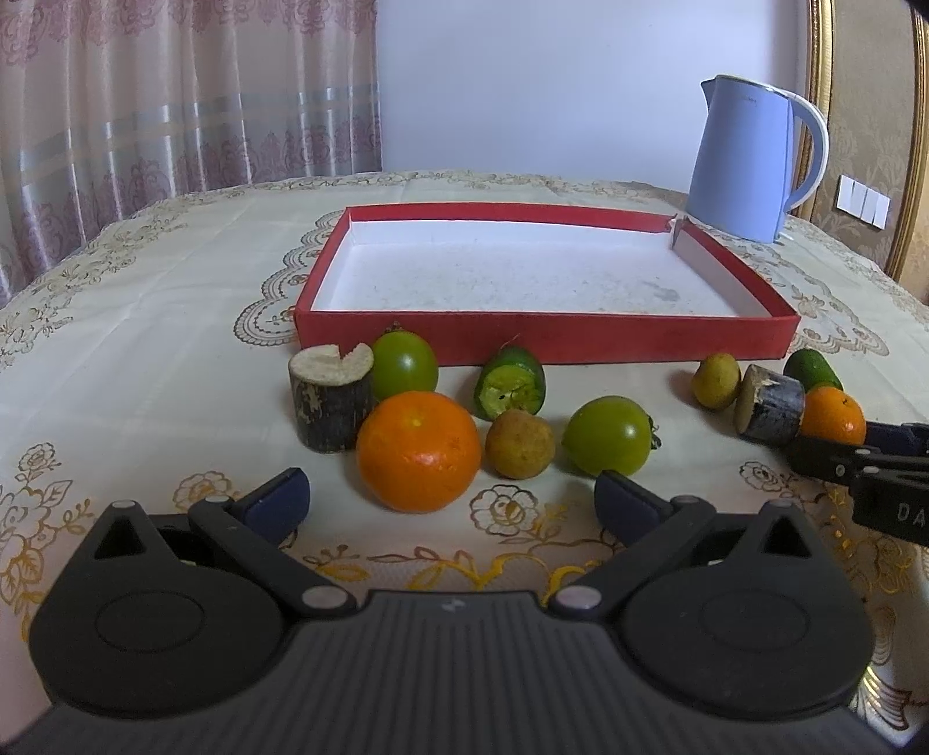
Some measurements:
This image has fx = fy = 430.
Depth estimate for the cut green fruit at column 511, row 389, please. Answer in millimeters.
About 177 millimeters
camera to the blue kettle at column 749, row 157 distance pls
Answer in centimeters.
About 42.1 centimeters
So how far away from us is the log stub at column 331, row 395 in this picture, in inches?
About 6.1 inches
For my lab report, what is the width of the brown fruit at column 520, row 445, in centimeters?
About 2.6 centimeters
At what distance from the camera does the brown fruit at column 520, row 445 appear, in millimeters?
About 153 millimeters
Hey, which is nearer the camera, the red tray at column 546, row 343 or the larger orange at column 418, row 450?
The larger orange
